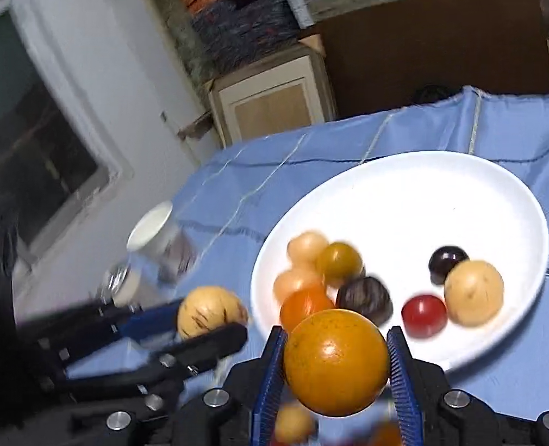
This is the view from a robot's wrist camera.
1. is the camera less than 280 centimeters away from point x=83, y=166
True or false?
True.
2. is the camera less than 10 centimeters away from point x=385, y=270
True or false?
False.
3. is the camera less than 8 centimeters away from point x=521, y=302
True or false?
False.
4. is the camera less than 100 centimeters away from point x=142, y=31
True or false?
False.
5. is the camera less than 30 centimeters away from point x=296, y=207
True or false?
False.
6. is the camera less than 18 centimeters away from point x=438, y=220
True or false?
False.
